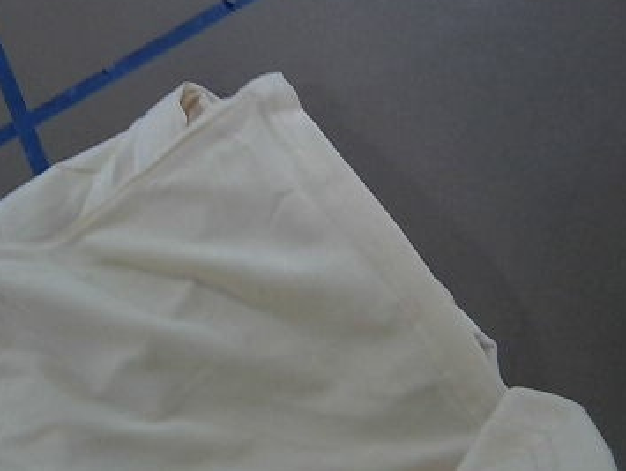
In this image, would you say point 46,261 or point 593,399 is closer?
point 593,399

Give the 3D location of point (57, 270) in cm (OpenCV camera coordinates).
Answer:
(-12.0, 1.6, 38.1)

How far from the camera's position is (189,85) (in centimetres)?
40.2

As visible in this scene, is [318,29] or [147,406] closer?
[147,406]

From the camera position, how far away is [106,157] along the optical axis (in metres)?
0.40

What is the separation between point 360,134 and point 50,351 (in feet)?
0.58

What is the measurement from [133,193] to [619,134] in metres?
0.22

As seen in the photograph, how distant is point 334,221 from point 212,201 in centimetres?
5.8

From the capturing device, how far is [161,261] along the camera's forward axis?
1.216 ft

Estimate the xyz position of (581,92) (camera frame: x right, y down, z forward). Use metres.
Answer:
(0.122, -0.065, 0.373)

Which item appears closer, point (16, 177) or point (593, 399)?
point (593, 399)

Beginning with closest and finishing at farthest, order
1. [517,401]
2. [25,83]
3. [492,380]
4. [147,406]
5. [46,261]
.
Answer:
[517,401]
[492,380]
[147,406]
[46,261]
[25,83]

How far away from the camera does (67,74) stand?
0.44 m

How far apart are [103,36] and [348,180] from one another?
6.73 inches

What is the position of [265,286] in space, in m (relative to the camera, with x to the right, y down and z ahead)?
(-0.021, 0.022, 0.358)

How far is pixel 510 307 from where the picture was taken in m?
0.35

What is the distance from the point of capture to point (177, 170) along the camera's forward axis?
38.0cm

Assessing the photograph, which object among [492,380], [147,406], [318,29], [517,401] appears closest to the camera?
[517,401]

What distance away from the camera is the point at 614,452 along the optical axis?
33.0cm

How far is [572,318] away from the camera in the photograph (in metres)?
0.35

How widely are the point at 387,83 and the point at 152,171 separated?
0.12 metres

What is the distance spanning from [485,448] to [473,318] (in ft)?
0.39

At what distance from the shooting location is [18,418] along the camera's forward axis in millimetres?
364
